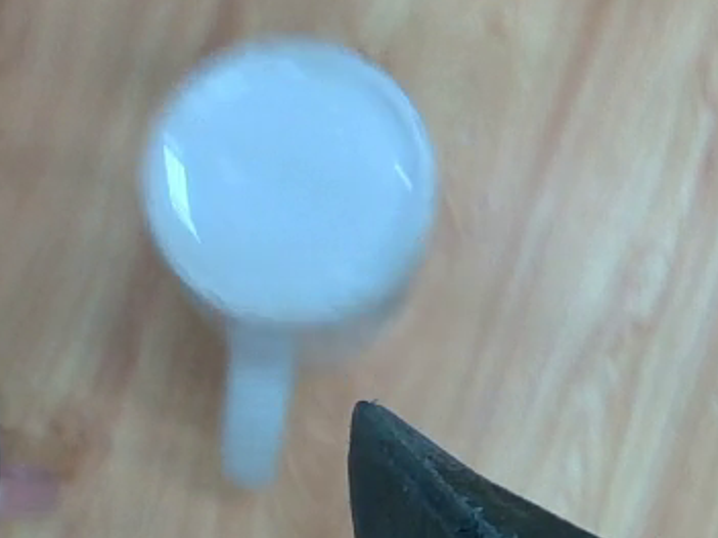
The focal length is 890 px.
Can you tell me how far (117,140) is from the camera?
0.367 metres

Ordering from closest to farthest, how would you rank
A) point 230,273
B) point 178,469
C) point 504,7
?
point 230,273 < point 178,469 < point 504,7

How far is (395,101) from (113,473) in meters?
0.203

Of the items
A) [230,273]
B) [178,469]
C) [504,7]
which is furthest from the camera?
[504,7]

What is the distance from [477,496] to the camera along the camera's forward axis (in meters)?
0.107

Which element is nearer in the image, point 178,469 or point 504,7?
point 178,469

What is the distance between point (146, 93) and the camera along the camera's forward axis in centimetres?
37.0

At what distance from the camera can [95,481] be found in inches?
13.69

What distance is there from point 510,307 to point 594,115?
3.29 inches

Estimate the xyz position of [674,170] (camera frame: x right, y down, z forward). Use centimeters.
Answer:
(11.9, -3.8, 37.7)

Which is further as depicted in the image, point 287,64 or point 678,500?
point 678,500

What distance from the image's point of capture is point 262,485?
352 mm

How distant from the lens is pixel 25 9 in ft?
1.219

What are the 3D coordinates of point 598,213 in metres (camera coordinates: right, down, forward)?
(0.091, -0.021, 0.373)

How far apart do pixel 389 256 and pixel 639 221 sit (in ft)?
0.583

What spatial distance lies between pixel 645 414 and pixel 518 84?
13.8 centimetres

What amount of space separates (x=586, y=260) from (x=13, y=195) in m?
0.235

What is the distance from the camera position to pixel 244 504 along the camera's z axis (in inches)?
13.79

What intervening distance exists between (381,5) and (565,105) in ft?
0.277

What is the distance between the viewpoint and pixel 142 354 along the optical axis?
1.166 feet

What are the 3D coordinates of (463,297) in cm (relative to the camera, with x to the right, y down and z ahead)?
(3.9, 1.2, 36.6)

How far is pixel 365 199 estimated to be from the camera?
8.95 inches

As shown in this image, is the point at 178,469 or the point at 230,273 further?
the point at 178,469
